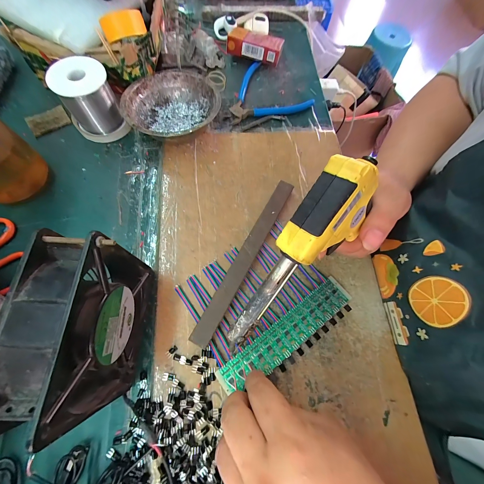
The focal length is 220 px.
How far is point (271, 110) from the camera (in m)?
0.353
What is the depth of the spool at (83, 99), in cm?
28.9
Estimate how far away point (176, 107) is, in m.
0.287
